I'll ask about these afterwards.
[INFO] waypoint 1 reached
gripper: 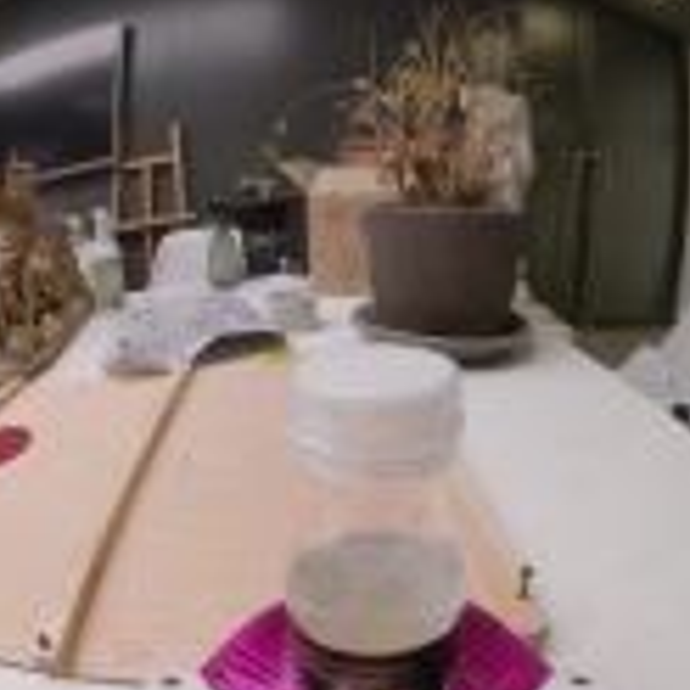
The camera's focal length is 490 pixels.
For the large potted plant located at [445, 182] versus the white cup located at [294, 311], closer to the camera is the large potted plant.
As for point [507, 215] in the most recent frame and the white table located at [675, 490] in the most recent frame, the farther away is point [507, 215] in the most recent frame.
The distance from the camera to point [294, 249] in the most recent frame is 2423 mm.
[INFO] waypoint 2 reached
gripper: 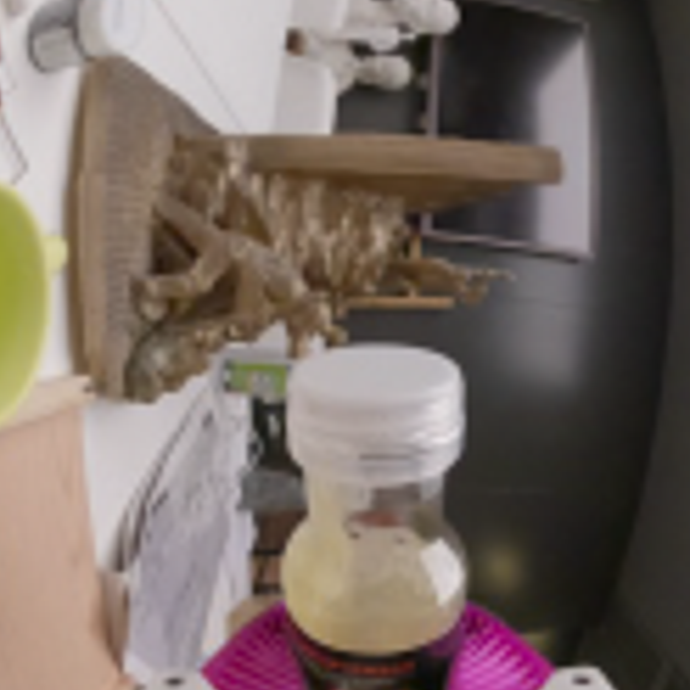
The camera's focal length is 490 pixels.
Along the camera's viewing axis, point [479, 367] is 2439 mm out.
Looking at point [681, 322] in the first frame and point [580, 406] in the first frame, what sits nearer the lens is point [580, 406] in the first frame.
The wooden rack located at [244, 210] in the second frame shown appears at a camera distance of 423 mm.
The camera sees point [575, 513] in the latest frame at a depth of 2510 mm.
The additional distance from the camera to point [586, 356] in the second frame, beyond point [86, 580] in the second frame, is 2110 mm.
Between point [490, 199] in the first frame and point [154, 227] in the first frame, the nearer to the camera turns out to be point [490, 199] in the first frame.
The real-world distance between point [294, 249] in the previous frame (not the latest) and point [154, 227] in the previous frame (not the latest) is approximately 794 mm.
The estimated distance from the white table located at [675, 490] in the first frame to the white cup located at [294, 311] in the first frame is 585 mm.
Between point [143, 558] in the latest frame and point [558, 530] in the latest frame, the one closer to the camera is point [143, 558] in the latest frame.
